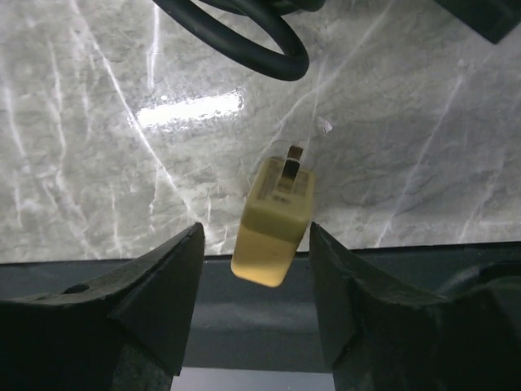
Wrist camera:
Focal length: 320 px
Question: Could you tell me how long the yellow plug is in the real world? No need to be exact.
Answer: 6 cm

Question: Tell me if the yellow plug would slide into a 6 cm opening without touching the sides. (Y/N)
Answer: Y

